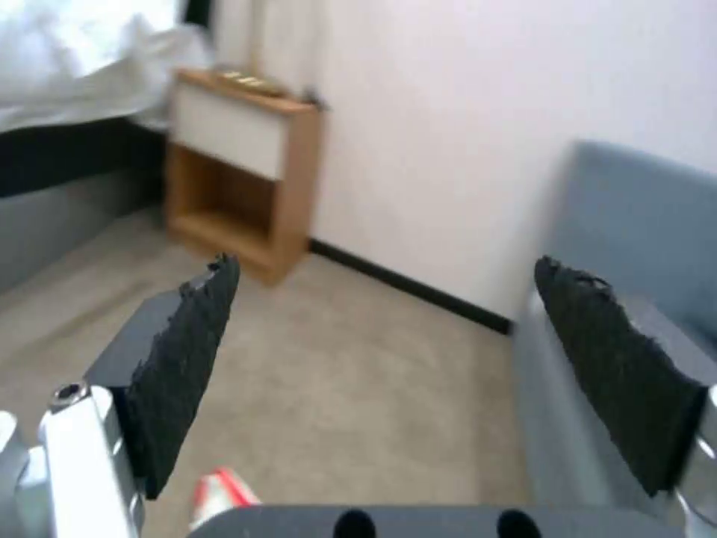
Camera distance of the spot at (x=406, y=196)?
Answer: About 132.5 centimeters
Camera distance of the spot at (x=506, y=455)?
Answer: About 90.0 centimeters
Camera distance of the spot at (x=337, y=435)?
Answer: About 81.2 centimeters
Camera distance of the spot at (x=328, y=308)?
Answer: About 119.4 centimeters
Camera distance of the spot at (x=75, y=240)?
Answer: About 103.9 centimeters
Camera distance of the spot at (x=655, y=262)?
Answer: About 100.8 centimeters
